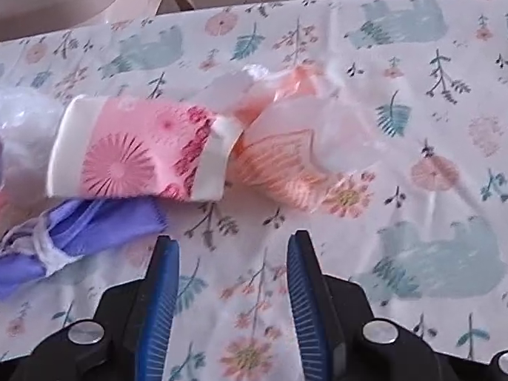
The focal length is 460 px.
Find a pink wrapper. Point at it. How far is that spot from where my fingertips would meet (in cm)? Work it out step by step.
Where the fingertips would meet: pixel (235, 255), depth: about 12.9 cm
Pink wrapper: pixel (141, 155), depth: about 19.7 cm
Forward = object depth - fingertip depth = 19.7 - 12.9 = 6.8 cm
Right of the fingertips: about -4.1 cm
Down from the fingertips: about -2.5 cm
Total distance = sqrt(forward^2 + right^2 + down^2) = sqrt(6.8^2 + (-4.1)^2 + (-2.5)^2) = 8.3 cm
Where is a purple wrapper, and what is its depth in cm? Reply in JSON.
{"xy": [75, 237], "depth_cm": 20.0}
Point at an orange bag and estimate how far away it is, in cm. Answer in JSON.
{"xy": [295, 152], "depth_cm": 17.7}
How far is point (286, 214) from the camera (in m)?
0.204
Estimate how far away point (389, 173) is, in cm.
20.4
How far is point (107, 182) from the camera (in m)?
0.197
